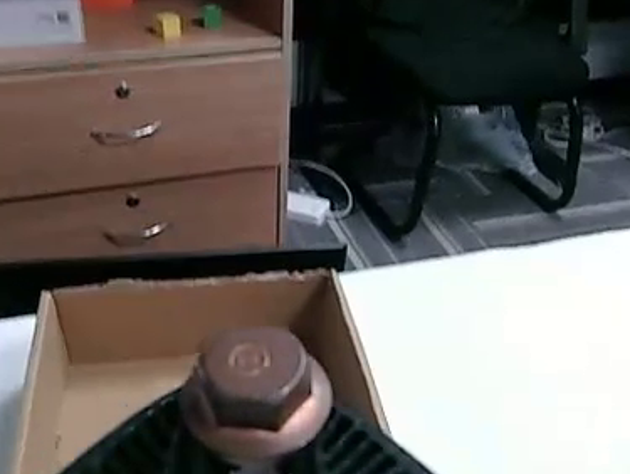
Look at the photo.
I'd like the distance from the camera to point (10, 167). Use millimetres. 1186 millimetres.
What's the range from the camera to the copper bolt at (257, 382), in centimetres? 11.5 centimetres.
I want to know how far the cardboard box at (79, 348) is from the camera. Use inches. 16.1 inches.
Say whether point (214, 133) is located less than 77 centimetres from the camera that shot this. No.
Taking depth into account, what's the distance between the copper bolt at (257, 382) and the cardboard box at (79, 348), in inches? 12.6 inches.
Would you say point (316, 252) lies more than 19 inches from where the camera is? Yes.
